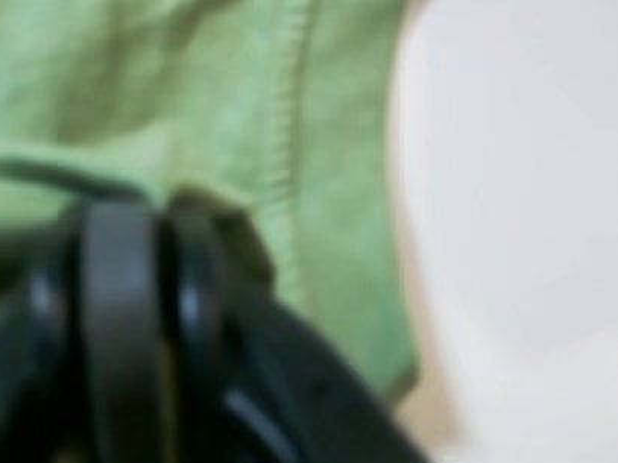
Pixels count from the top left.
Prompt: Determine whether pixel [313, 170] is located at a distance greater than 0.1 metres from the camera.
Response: yes

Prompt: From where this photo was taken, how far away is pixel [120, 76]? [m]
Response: Its depth is about 0.172 metres.

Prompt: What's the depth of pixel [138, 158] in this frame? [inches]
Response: It's roughly 6.8 inches from the lens.

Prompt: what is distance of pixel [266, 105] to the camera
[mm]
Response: Estimated at 185 millimetres.

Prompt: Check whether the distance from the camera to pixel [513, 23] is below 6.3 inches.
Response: no

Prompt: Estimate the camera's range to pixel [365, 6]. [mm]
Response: I'd say 197 millimetres.

